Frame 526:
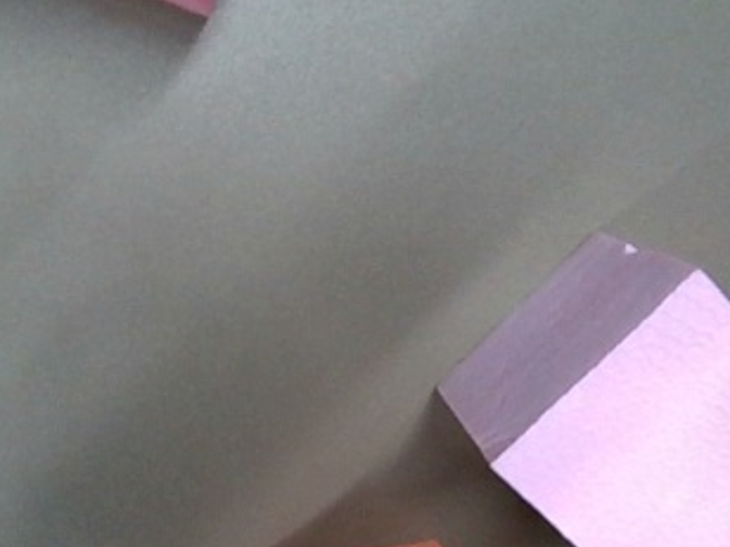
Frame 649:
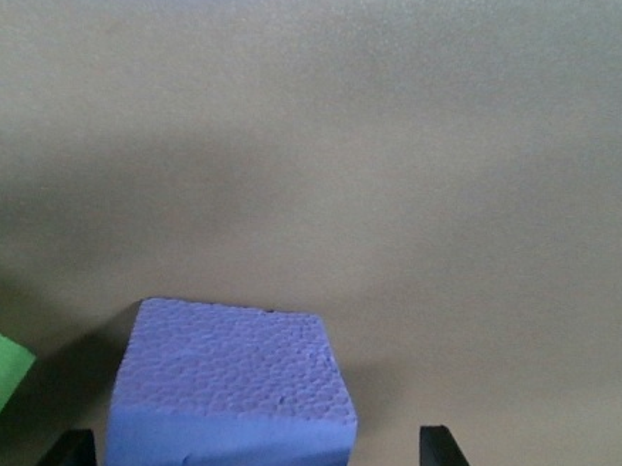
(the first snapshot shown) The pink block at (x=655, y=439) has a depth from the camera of seven inches.
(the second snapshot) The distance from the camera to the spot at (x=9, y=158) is six inches.
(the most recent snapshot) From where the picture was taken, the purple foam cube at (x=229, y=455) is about five inches away.
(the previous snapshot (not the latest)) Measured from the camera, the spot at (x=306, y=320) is nine inches away.
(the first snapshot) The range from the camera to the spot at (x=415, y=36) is nine inches.
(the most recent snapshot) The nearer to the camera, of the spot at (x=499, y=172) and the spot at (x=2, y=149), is the spot at (x=2, y=149).
